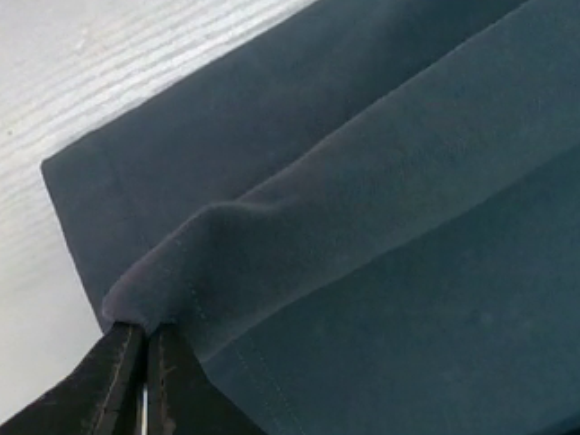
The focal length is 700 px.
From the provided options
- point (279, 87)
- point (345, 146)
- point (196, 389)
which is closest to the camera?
point (196, 389)

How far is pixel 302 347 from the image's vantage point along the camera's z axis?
0.24 metres

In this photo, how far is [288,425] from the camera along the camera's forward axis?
0.794 ft

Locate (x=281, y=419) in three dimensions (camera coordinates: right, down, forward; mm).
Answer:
(-3, 70, 242)

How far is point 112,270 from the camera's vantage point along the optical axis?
0.760 ft

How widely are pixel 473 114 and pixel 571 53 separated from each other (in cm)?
3.1

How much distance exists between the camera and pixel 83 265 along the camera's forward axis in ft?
0.76

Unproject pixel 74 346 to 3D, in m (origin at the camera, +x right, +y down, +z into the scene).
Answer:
(-0.076, 0.045, 0.239)

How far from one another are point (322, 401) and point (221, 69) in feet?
0.38

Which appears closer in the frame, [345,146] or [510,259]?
[345,146]

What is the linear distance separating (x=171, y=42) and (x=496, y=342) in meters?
0.14

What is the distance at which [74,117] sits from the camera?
22.9 centimetres

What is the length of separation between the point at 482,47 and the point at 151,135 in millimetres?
101

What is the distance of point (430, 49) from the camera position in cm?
21.6

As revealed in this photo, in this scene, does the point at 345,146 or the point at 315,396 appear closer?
the point at 345,146

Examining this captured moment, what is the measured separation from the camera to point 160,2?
225 millimetres

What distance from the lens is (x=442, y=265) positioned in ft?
0.76

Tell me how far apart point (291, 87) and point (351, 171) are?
0.04 m

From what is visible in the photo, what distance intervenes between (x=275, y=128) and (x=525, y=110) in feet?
0.23

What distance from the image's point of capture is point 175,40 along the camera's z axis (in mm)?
227

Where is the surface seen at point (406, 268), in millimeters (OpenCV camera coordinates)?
(36, 17, 231)

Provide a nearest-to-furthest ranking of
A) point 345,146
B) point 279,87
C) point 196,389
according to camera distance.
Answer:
point 196,389 < point 345,146 < point 279,87
